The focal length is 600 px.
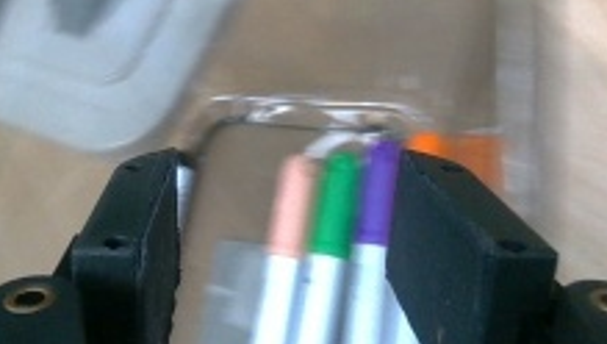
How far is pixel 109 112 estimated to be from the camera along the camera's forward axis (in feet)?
1.01

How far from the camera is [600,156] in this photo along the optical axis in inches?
10.53

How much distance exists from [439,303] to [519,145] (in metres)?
0.07

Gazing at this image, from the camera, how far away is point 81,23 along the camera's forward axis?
33.1 centimetres

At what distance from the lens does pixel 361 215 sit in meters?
0.25

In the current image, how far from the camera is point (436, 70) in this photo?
0.29m

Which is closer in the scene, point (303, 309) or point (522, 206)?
point (522, 206)

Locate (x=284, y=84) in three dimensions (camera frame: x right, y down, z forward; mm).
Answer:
(-11, -44, 304)

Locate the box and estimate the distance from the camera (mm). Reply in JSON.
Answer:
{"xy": [514, 51], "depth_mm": 152}

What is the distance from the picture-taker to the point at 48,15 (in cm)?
20.7

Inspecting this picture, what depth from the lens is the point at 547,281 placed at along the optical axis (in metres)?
0.08

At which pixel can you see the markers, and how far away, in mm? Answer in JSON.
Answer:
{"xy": [333, 312], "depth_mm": 243}

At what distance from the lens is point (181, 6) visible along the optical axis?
0.33 metres

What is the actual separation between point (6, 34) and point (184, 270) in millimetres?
135

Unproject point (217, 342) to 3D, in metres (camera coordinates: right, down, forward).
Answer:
(-0.038, 0.075, 0.262)

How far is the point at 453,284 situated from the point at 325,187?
0.17 meters

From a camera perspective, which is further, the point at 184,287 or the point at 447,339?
the point at 184,287

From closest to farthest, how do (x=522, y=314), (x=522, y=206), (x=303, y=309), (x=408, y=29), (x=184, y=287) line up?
(x=522, y=314) → (x=522, y=206) → (x=303, y=309) → (x=184, y=287) → (x=408, y=29)

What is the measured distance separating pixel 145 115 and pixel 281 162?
0.247ft
